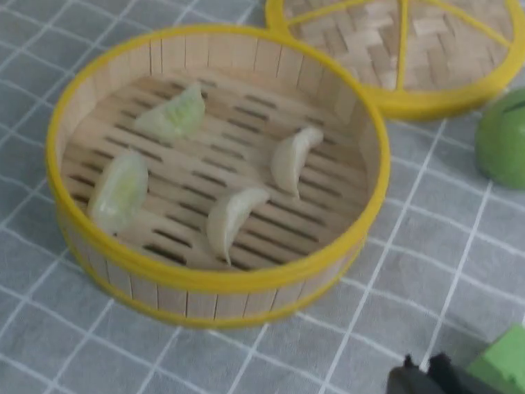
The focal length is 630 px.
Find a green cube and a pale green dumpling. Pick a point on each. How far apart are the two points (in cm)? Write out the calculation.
Green cube: pixel (519, 365), depth: about 35.5 cm
Pale green dumpling: pixel (171, 120), depth: about 45.9 cm
Difference across the image: about 25.4 cm
Depth difference = 45.9 - 35.5 = 10.4 cm
Distance = sqrt(difference across the image^2 + depth difference^2) = sqrt(25.4^2 + 10.4^2) = 27.4 cm
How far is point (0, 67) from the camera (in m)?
0.528
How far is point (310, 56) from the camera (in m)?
0.459
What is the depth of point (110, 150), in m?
0.452
